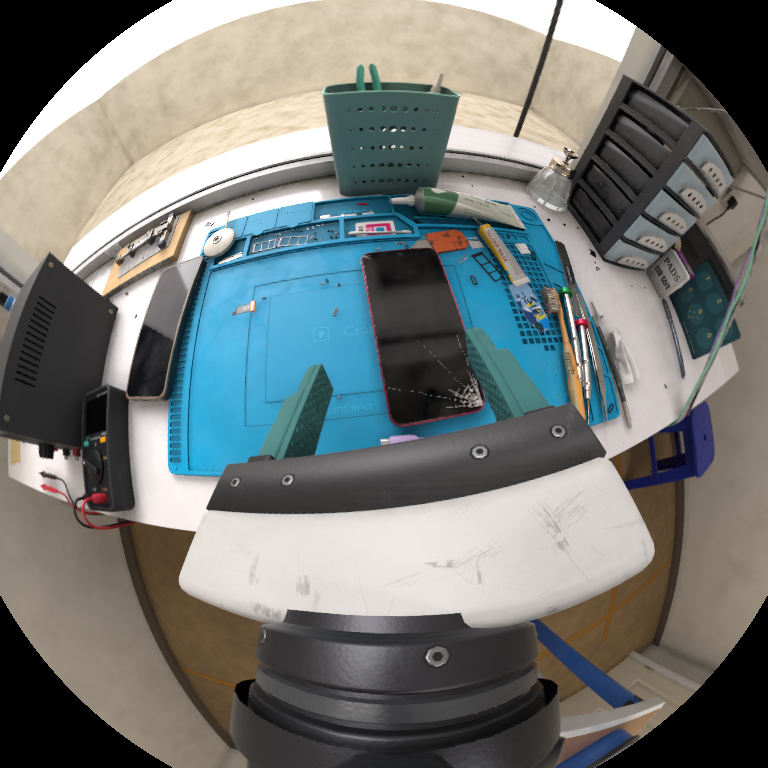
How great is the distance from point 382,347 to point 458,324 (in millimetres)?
67

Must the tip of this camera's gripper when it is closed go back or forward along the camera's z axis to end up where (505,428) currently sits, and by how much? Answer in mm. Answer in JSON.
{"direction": "back", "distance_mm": 92}

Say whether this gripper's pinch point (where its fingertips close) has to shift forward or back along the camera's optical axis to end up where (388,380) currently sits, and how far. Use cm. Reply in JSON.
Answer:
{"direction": "forward", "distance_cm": 4.4}

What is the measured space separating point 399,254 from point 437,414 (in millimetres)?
152

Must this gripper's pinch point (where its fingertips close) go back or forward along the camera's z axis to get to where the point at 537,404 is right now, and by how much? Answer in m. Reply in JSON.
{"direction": "back", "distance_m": 0.073}

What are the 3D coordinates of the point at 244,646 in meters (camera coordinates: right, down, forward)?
(-0.628, 1.183, 0.639)

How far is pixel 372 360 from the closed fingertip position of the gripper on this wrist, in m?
0.059

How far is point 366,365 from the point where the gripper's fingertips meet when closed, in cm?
5.9

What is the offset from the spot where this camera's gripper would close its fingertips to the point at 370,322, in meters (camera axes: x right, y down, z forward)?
(-0.018, -0.038, 0.066)

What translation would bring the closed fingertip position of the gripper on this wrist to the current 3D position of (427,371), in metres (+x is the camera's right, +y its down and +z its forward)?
(0.026, 0.004, 0.046)

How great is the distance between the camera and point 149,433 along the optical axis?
0.617ft

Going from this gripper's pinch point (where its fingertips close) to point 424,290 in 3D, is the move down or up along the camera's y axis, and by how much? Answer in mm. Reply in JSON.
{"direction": "up", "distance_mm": 68}

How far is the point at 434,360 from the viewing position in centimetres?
20.1

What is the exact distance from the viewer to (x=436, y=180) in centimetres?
25.7

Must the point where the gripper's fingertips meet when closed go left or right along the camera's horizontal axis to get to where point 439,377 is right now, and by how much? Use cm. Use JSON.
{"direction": "right", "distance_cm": 3.6}

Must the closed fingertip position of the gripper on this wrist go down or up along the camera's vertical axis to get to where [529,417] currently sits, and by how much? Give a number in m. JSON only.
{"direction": "down", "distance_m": 0.022}

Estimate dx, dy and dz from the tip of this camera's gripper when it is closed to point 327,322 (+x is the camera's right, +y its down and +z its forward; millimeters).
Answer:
(-55, -39, 65)

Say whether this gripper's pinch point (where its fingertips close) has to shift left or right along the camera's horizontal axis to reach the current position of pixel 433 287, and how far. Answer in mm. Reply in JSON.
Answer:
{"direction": "right", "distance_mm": 37}

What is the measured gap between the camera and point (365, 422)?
7.69 inches

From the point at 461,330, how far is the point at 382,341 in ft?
0.217
